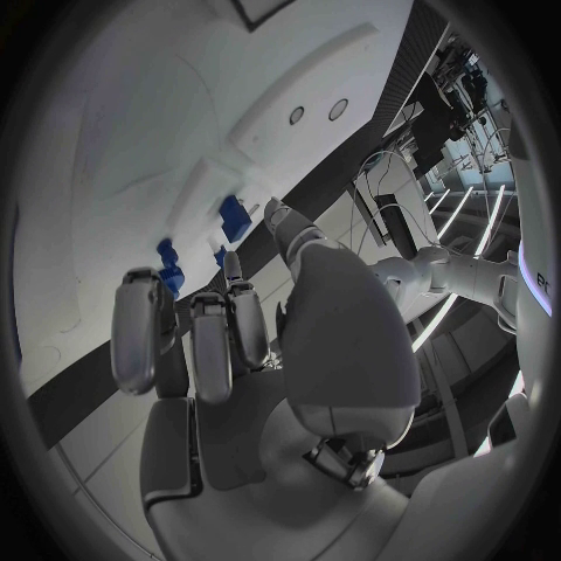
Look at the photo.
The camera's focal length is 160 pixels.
estimated depth of pixel [247, 149] - 9.0 centimetres
nearest to cam (pixel [313, 117]|pixel [347, 216]) - Pixel [313, 117]
pixel [247, 149] ↔ pixel [257, 132] distance - 1.2 centimetres
pixel [376, 171]/pixel [230, 149] closer to camera - Pixel [230, 149]
3D distance between pixel [347, 216] and pixel [376, 171] - 41.5 centimetres
direct distance pixel [164, 228]–pixel [230, 149] - 6.6 centimetres
depth to pixel [257, 132] - 8.2 centimetres
